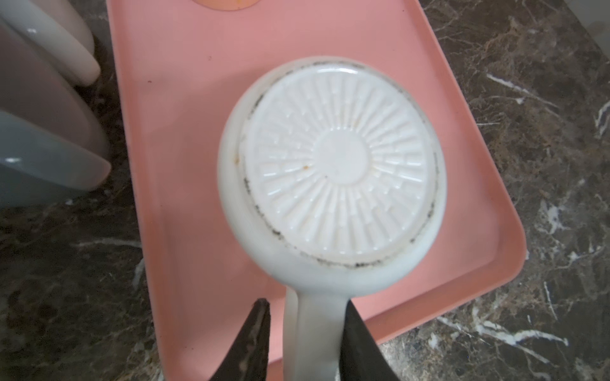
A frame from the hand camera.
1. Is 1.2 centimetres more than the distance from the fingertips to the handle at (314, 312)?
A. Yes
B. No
B.
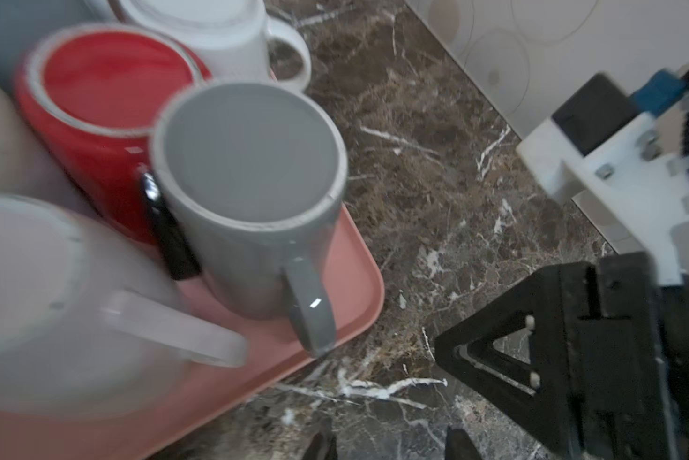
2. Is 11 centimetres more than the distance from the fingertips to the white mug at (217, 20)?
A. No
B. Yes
A.
